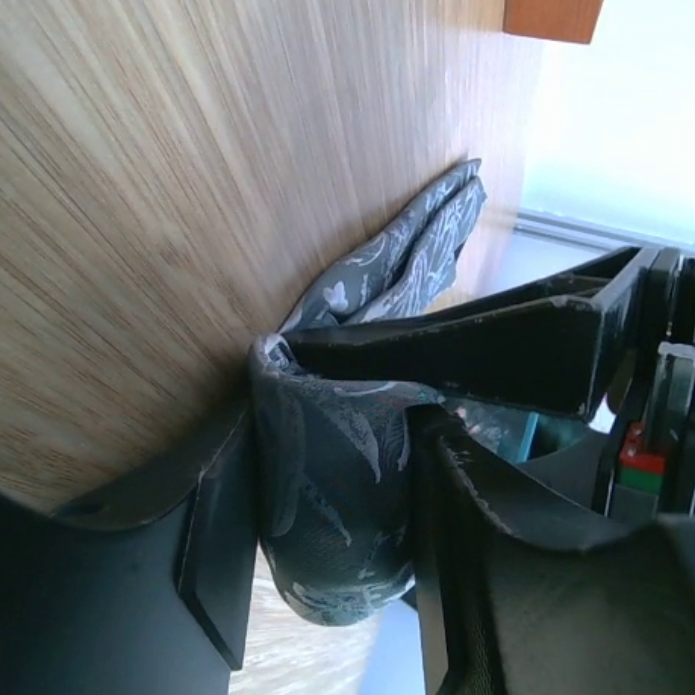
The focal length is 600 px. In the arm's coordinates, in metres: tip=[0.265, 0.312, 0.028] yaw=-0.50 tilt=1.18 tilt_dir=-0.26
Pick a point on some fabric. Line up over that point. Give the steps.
Fabric: at (333, 441)
Spot straight below the gripper: (264, 381)
Error right in the picture: about -0.031 m (measured parallel to the ground, though from here the point appears right of the landing spot)
Error up in the picture: about 0.023 m (measured parallel to the ground, though from here the point appears below the landing spot)
Picture right, in the arm's axes = (cos(yaw), sin(yaw)) = (cos(-0.50), sin(-0.50)) = (0.878, -0.479)
Picture up, in the arm's axes = (-sin(yaw), cos(yaw)) = (0.479, 0.878)
Move = error right * picture right + error up * picture up = -0.031 * (0.878, -0.479) + 0.023 * (0.479, 0.878) = (-0.016, 0.035) m
Goal = tip + move = (0.265, 0.312) + (-0.016, 0.035) = (0.249, 0.347) m
Distance to move = sqrt((-0.016)^2 + 0.035^2) = 0.038 m
Lined up before moving (within 0.02 m)? 0.038 >= 0.02, so no
